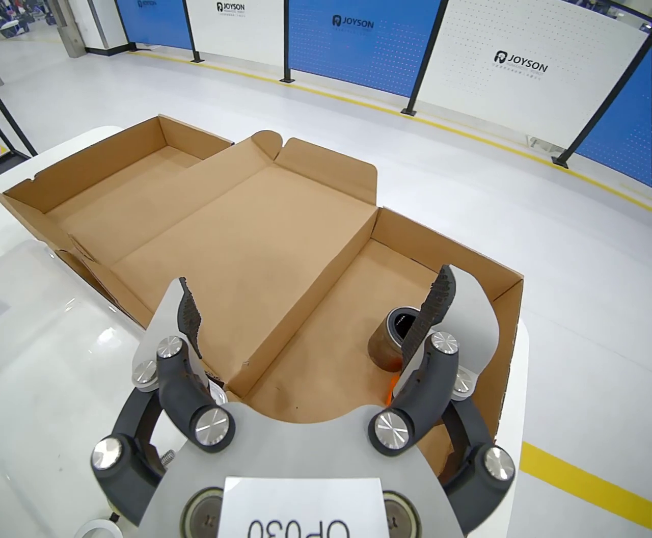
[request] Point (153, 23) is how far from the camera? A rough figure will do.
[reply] Roughly 290 cm.
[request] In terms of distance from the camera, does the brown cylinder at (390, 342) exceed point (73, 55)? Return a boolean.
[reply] False
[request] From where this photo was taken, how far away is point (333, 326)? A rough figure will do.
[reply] Roughly 32 cm.
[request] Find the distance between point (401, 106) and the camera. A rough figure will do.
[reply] Roughly 231 cm.
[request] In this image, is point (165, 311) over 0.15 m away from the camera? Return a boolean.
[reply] False
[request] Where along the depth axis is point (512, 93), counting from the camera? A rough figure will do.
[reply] Roughly 183 cm.
